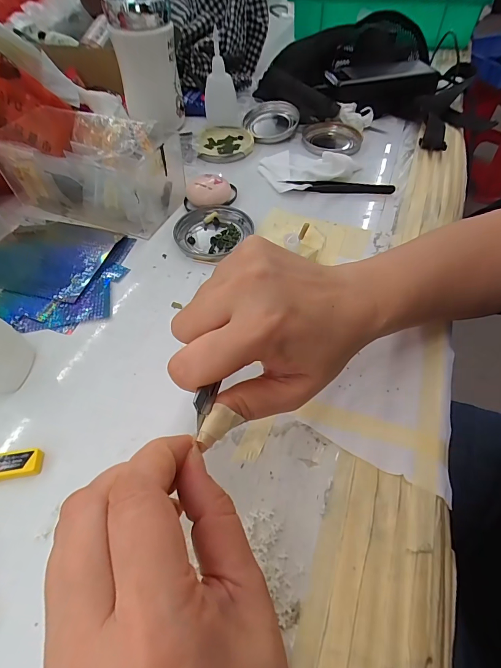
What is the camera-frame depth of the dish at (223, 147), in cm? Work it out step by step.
Edge pixels: (193, 144), (254, 144)
Actual size parallel to the image plane ≈ 8.1 cm
Size in the image = 254 − 193 = 61 px
Focal length ≈ 350 px
Depth = focal length × actual size / size in the image = 350 × 8.1 / 61 = 46.5 cm
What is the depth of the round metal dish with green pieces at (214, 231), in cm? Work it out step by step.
Edge pixels: (173, 233), (253, 233)
Actual size parallel to the image plane ≈ 8.2 cm
Size in the image = 253 − 173 = 80 px
Depth = focal length × actual size / size in the image = 350 × 8.2 / 80 = 35.9 cm
